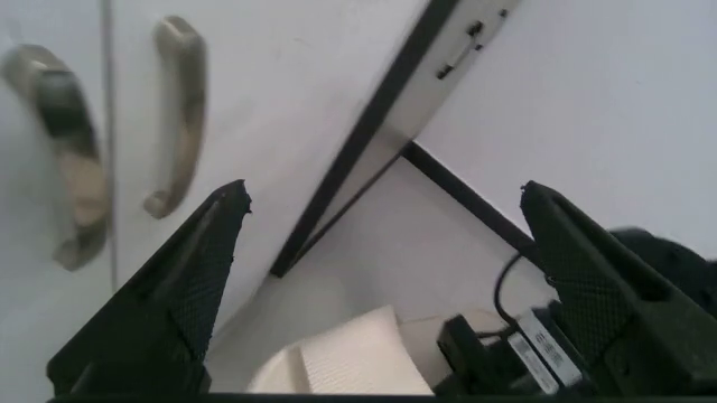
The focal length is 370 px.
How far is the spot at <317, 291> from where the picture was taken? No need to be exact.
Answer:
0.84 m
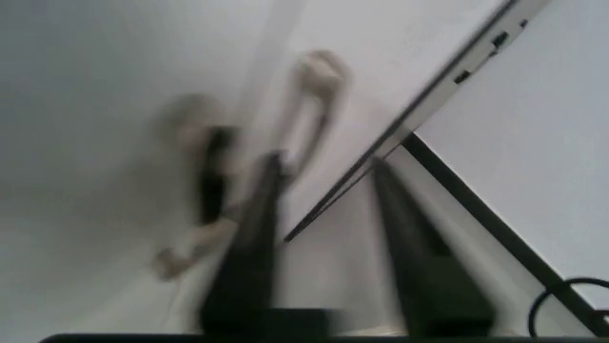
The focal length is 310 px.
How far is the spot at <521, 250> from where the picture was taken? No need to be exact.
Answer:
0.85 m
